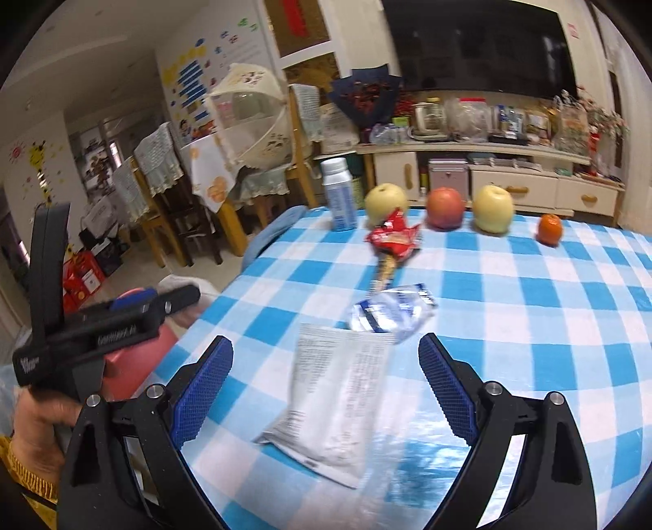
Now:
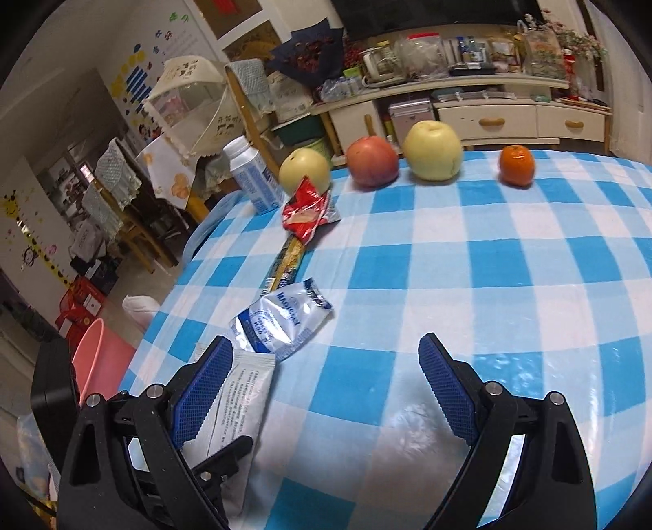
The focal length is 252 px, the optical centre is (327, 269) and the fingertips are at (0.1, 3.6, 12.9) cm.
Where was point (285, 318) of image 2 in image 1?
[402, 310]
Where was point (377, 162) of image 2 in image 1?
[452, 210]
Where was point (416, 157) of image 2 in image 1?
[483, 212]
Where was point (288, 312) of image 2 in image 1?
[405, 305]
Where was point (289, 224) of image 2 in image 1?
[384, 242]
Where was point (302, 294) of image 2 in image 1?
[415, 293]
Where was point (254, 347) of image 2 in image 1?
[375, 329]
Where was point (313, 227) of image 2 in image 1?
[410, 248]
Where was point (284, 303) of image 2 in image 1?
[401, 298]
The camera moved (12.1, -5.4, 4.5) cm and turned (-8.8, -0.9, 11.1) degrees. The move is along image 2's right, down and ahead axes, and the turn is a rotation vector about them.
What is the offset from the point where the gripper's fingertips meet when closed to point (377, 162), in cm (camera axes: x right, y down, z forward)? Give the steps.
In image 1: (452, 210)
Lens distortion: too large to triangulate
Estimated depth: about 30.1 cm
Right of the camera: about 6.4 cm
Down from the camera: about -13.9 cm
From the fingertips = (right, down, depth) - fingertips = (6.4, -13.9, 30.1) - (0.1, 3.6, 12.9) = (6.3, -17.5, 17.2) cm
Would closing now pinch that exact spot? no
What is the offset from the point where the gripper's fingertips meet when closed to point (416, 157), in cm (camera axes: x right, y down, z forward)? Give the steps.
In image 1: (483, 212)
Lens distortion: too large to triangulate
Estimated depth: about 27.2 cm
Right of the camera: about 10.8 cm
Down from the camera: about -13.8 cm
From the fingertips = (right, down, depth) - fingertips = (10.8, -13.8, 27.2) - (0.1, 3.6, 12.9) = (10.7, -17.4, 14.3) cm
Would closing now pinch that exact spot? no
